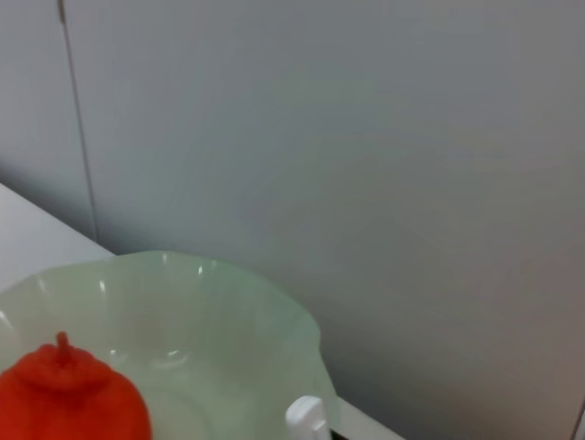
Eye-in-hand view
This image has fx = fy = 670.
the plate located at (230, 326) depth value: 16.3 in
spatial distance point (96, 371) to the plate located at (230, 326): 3.9 in
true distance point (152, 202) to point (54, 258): 3.4 in
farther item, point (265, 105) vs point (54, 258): point (54, 258)
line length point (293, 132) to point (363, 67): 2.6 in
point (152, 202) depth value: 20.0 in
